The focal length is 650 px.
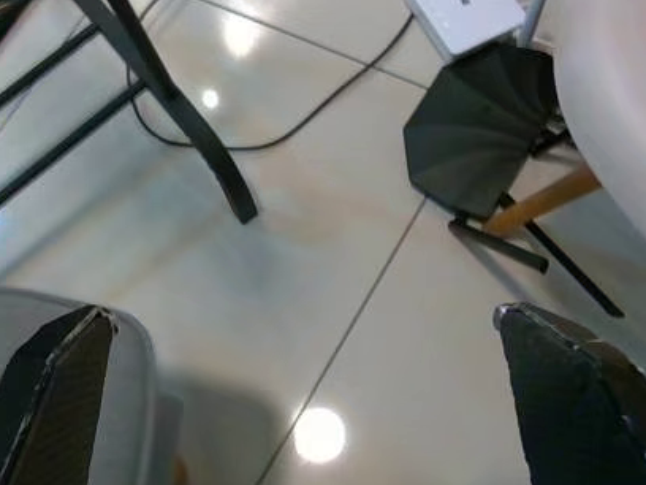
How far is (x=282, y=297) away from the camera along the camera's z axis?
754mm

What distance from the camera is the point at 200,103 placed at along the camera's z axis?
85.1 centimetres

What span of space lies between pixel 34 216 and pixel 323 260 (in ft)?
1.271

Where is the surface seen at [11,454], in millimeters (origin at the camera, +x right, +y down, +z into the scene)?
(-35, 24, 69)

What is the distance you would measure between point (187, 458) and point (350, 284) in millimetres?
269

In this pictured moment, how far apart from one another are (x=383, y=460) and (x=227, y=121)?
46.0cm

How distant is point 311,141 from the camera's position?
0.818m

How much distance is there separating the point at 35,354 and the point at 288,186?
0.722 m

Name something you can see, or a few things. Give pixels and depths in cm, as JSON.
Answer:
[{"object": "black stand leg", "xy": [151, 59], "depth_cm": 70.9}]

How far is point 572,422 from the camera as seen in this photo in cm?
8.8

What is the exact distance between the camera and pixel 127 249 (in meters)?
0.790

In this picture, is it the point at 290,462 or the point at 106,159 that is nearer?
the point at 290,462

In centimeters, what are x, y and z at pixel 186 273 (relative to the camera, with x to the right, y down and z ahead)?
(-16.8, 3.8, 77.4)

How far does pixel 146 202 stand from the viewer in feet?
2.660

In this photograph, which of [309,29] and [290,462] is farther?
[309,29]

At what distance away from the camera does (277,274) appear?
30.07 inches

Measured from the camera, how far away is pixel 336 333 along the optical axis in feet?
2.402
